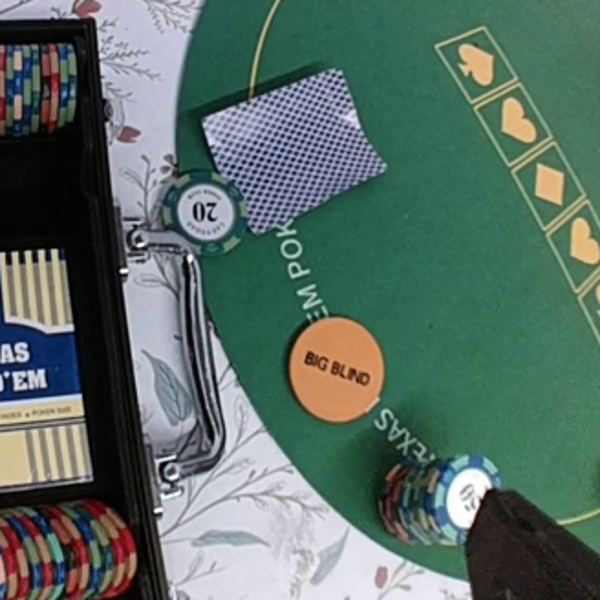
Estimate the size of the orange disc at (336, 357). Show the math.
Actual span ≈ 4.9 cm
Edges: (336, 317), (336, 421)
Span in the image = 421 - 317 = 104 px
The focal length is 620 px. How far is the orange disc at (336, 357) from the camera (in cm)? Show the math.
Distance = focal length · actual span / span in the image = 620 · 4.9 / 104 = 29.2 cm
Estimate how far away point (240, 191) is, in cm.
29.1
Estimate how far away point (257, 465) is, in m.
0.26
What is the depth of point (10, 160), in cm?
25.2
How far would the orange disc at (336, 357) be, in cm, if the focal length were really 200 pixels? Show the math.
Distance = focal length · actual span / span in the image = 200 · 4.9 / 104 = 9.4 cm
